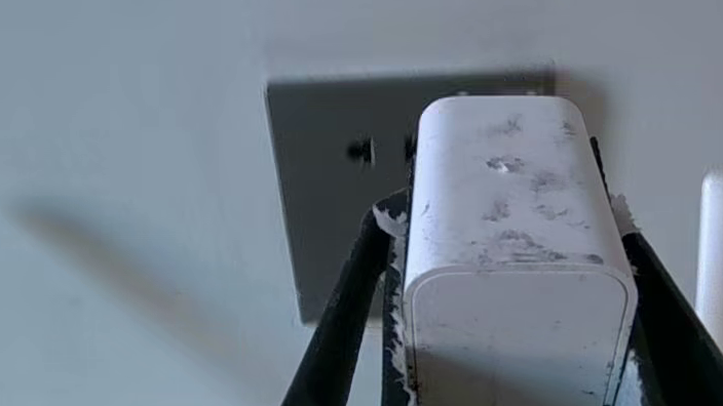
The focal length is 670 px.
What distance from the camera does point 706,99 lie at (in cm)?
20.6

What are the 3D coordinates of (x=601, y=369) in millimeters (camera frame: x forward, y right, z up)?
(90, 34, -24)

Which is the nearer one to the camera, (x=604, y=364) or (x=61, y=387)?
(x=604, y=364)

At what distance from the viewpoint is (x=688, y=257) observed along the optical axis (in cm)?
23.3

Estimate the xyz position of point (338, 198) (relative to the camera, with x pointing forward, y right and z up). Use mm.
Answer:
(219, -7, 1)

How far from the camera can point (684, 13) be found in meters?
0.195

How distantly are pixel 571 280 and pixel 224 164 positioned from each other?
0.522 feet

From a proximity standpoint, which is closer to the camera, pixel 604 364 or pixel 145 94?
pixel 604 364

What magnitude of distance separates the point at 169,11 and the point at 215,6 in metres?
0.013

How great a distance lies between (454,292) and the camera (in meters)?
0.086

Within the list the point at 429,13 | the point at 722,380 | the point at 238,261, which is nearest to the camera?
the point at 722,380

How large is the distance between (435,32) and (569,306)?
132 millimetres

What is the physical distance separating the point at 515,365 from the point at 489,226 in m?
0.020

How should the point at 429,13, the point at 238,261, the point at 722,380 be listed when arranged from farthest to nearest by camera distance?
1. the point at 238,261
2. the point at 429,13
3. the point at 722,380

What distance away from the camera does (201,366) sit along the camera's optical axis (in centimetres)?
26.5

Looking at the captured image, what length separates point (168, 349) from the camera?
0.261 m

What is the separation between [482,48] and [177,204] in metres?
0.112

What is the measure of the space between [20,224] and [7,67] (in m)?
0.054

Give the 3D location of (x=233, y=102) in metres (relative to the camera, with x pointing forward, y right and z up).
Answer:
(0.214, -0.038, 0.031)

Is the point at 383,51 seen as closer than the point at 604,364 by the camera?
No

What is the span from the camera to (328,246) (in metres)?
0.227

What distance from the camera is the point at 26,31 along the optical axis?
0.209 metres

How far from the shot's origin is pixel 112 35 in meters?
0.208
